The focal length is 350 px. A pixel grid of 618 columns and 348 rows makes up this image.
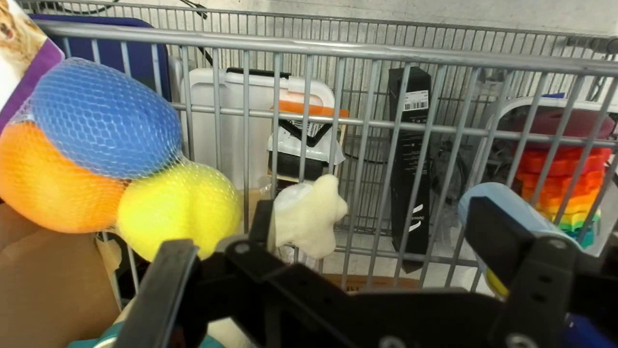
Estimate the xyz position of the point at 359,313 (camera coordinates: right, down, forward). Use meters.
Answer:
(0.011, 0.030, 0.076)

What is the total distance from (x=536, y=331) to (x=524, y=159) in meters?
0.656

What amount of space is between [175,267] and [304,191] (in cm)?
13.6

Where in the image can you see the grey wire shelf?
[332, 47]

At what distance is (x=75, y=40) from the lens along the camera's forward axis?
240mm

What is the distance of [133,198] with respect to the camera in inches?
8.57

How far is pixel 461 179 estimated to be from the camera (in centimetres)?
77.1

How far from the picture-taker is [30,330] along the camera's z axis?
0.262 metres

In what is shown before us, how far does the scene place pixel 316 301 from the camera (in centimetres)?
8.4

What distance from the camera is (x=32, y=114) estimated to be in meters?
0.198

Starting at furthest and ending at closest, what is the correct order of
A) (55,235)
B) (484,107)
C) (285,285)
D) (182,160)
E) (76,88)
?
1. (484,107)
2. (55,235)
3. (182,160)
4. (76,88)
5. (285,285)

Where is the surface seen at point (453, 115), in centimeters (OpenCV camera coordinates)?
(35.6, -14.4, 86.9)

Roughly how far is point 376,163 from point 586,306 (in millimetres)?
859

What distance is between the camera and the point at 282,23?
2.810 feet

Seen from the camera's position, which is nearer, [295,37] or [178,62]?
[178,62]

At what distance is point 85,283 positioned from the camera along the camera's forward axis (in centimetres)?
29.7

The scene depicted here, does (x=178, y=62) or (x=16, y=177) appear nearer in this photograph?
(x=16, y=177)

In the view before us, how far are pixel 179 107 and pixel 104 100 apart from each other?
0.062 m
